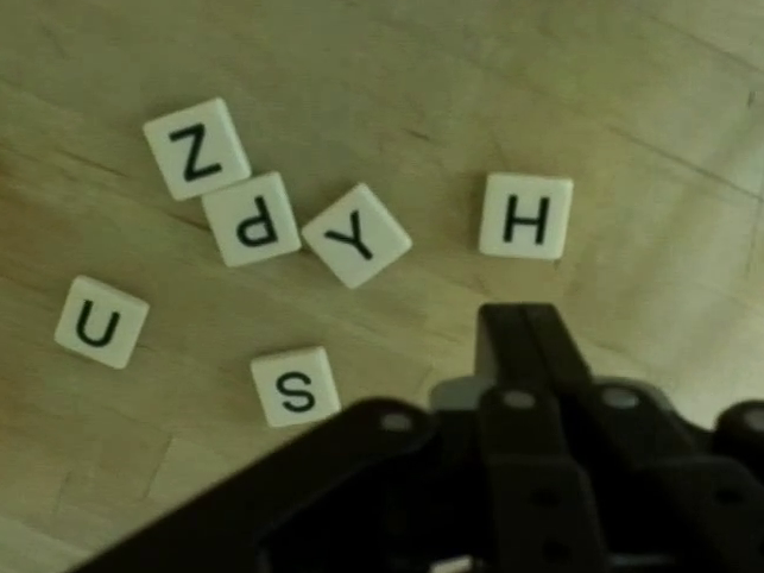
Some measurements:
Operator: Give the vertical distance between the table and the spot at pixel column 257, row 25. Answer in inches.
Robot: 0.0
